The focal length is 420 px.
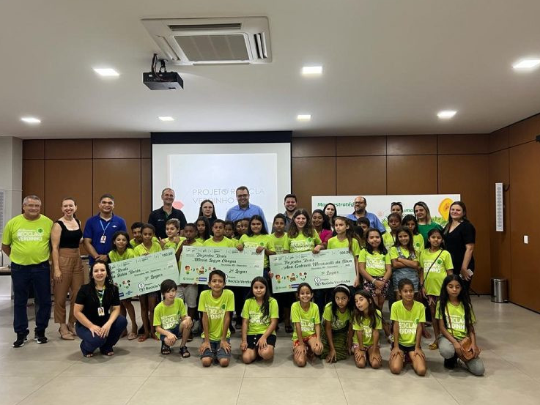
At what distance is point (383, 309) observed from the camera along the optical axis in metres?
6.72

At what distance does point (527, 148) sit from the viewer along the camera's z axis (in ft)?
22.3

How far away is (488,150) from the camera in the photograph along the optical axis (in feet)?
26.7

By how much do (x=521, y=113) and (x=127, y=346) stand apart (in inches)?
252

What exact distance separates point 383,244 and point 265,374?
191 centimetres

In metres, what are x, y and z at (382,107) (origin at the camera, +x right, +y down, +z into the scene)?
(1.60, -1.36, 6.05)

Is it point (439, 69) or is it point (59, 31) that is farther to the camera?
point (439, 69)

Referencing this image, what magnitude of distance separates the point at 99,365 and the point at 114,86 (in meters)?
3.10

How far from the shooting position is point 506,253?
24.5 feet

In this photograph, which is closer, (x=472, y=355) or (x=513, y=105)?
(x=472, y=355)

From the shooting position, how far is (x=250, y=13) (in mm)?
3156

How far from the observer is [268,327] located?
421cm

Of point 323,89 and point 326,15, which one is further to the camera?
point 323,89

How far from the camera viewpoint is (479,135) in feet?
26.8

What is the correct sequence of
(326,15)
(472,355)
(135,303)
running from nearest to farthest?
(326,15) → (472,355) → (135,303)

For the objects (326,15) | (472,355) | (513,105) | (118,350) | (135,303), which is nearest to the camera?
(326,15)

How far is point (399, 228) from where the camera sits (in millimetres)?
4859

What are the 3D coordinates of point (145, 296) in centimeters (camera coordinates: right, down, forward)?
(-147, 112, 499)

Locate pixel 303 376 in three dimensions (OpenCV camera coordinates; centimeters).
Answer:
(30, 154, 375)

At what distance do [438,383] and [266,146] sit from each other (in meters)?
5.23

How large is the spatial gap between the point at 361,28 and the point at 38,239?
13.2 ft

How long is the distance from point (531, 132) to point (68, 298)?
27.3 feet

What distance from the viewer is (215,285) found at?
4.23 metres
